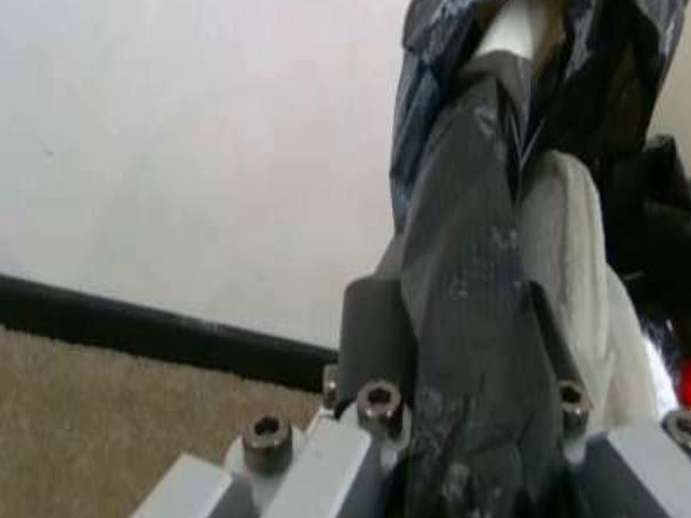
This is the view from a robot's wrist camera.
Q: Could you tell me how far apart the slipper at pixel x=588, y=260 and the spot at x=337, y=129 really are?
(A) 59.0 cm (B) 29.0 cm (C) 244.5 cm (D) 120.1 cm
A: B
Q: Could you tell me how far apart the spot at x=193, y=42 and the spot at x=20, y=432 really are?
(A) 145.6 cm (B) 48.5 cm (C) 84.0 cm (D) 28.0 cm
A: D
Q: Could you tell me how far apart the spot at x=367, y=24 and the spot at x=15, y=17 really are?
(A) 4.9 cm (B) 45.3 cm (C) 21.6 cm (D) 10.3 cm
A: C
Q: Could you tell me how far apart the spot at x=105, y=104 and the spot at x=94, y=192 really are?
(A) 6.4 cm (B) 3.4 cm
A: A
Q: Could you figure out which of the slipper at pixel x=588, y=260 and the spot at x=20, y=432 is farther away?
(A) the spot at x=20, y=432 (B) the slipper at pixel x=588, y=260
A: A
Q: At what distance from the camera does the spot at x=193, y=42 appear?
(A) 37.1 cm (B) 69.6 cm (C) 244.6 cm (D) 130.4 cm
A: A
